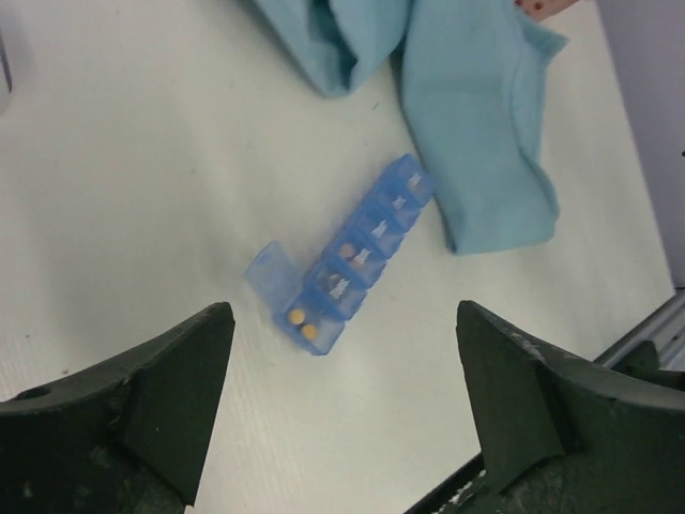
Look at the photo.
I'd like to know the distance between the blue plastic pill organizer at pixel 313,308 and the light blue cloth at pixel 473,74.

241mm

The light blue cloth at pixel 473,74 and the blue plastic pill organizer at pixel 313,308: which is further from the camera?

the light blue cloth

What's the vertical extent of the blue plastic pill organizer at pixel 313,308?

33mm

